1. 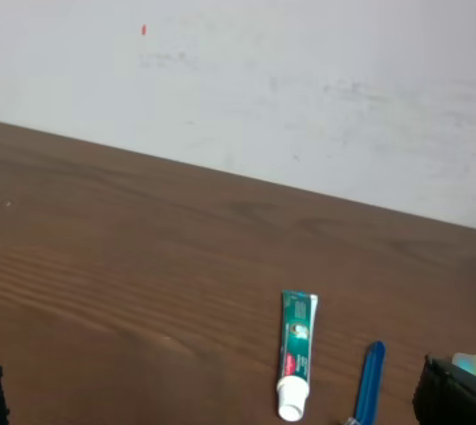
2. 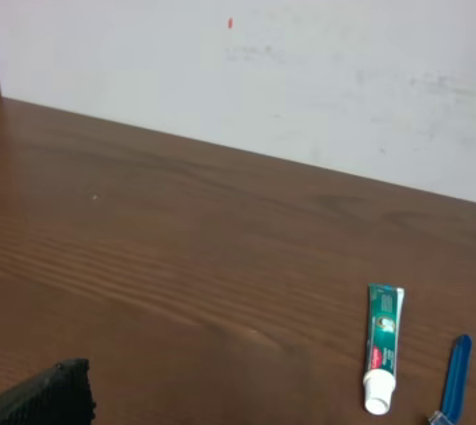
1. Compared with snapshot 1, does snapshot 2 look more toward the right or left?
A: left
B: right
A: left
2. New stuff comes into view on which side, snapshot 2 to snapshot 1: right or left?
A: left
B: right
B: right
